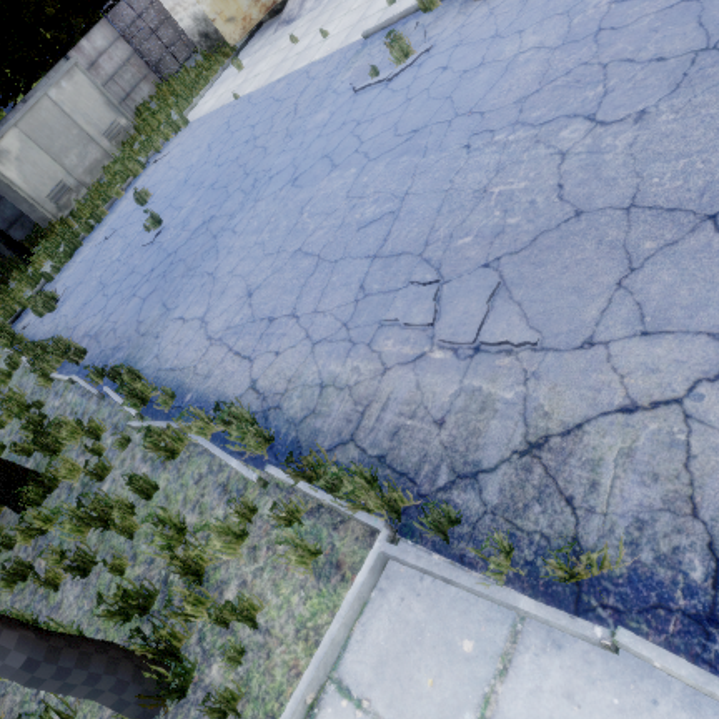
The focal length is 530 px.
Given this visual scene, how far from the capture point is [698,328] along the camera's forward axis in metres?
3.52

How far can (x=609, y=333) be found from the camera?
3.85 m

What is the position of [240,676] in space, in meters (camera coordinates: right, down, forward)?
(-0.88, 2.30, 3.92)

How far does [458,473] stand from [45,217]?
21064mm

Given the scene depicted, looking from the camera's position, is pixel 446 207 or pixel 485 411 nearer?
pixel 485 411

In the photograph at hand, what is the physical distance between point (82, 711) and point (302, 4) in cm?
1857

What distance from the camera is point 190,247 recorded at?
9.79 meters

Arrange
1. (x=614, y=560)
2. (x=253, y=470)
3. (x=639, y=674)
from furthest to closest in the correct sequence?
(x=253, y=470) → (x=614, y=560) → (x=639, y=674)

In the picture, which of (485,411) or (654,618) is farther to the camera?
(485,411)

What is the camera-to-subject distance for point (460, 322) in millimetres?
4670

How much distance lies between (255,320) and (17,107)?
2185cm

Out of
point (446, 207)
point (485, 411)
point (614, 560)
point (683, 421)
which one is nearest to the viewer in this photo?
point (614, 560)

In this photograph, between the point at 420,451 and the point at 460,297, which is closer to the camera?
the point at 420,451

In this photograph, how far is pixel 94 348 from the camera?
9.62 m

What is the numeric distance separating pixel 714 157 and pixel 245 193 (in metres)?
7.52

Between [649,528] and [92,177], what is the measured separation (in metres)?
22.5

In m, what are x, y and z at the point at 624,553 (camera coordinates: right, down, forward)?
(1.42, 1.04, 3.04)

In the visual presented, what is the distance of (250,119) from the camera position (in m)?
12.6

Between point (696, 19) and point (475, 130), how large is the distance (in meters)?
2.25

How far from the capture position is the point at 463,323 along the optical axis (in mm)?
4633

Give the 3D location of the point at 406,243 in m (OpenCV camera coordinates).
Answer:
(0.50, -1.28, 5.86)

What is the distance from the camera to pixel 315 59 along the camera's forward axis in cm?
1232

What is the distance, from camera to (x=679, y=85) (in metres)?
4.87
